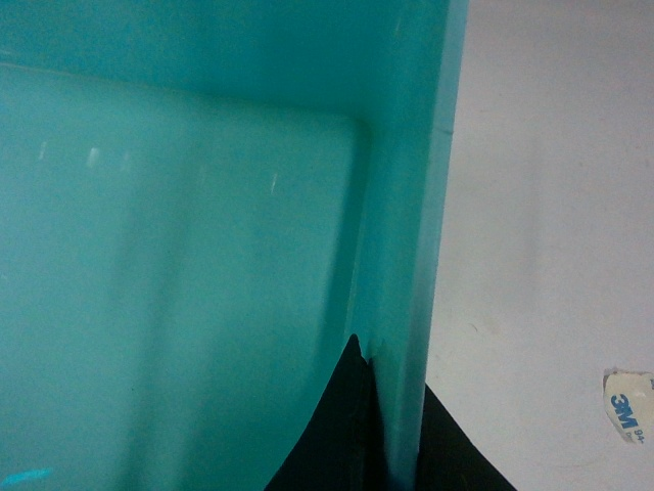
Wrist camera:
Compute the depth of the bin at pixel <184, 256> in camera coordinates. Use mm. 169
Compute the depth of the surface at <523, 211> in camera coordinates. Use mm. 182
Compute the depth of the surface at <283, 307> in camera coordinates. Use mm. 166
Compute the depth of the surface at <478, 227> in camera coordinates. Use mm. 180
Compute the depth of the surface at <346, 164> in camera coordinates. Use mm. 179
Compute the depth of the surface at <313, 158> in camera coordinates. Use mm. 179
